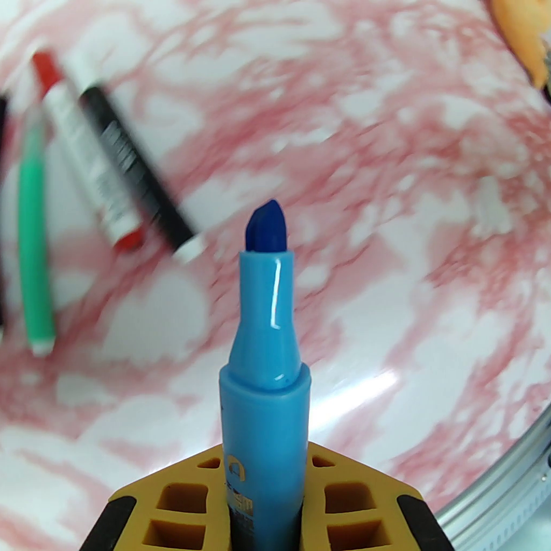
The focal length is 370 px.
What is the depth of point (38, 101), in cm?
16.0
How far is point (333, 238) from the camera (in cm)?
19.9
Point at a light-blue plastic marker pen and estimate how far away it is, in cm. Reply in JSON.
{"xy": [265, 381], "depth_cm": 5.0}
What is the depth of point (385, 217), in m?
0.208
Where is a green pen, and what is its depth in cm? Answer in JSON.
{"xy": [38, 309], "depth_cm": 14.8}
